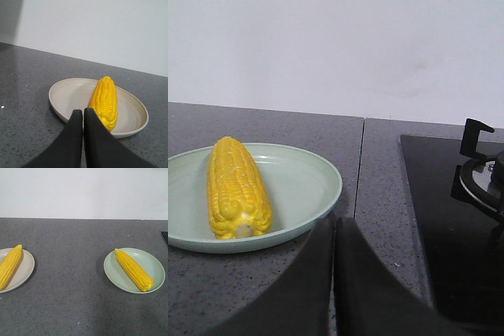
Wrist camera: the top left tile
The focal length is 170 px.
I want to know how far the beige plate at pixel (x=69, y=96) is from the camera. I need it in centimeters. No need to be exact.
38 centimeters

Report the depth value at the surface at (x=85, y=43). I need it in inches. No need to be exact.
26 inches

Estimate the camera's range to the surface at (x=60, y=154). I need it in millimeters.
68 millimeters

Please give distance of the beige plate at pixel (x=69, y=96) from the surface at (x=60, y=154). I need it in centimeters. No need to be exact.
31 centimeters

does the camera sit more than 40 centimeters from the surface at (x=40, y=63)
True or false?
true

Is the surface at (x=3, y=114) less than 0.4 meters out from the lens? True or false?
true

